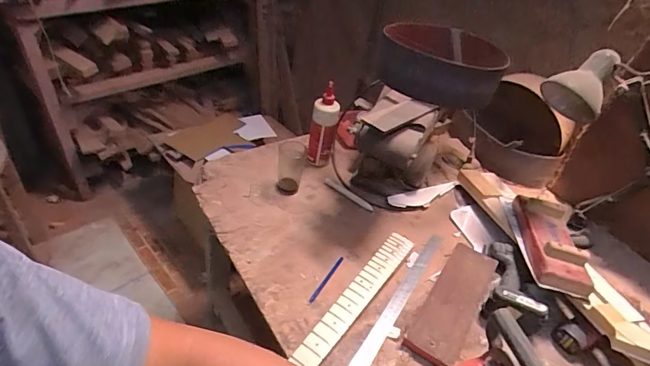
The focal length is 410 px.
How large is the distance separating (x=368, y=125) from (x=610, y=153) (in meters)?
0.689

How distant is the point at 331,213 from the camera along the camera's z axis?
101.4 centimetres

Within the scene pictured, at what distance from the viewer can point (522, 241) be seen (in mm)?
910

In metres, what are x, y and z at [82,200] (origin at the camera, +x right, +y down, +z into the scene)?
(-0.992, 0.070, 1.685)

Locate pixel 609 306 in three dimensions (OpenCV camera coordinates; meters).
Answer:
(0.527, 0.228, 0.765)

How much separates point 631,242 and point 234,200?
94.1 centimetres

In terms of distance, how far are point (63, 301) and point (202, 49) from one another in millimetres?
1831

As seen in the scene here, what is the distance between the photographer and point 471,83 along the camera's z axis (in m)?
0.920

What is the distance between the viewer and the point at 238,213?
970 millimetres

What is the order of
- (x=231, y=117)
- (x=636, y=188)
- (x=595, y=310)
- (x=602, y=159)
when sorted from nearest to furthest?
(x=595, y=310), (x=636, y=188), (x=602, y=159), (x=231, y=117)

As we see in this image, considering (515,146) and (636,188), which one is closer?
(636,188)

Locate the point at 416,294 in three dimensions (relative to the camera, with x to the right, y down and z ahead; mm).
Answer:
(190, 231, 857)

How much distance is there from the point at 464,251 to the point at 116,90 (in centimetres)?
150.8

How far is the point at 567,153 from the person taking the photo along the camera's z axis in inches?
44.23

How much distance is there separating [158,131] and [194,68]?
334 mm

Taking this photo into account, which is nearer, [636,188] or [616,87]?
[616,87]

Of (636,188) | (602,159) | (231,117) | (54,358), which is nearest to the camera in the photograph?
(54,358)

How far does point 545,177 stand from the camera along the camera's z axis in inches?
45.82

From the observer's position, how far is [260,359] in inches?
13.23

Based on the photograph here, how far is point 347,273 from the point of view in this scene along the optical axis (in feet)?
2.843

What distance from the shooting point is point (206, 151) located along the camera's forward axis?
1742 mm

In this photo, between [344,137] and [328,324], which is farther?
[344,137]

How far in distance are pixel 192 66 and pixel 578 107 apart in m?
1.556
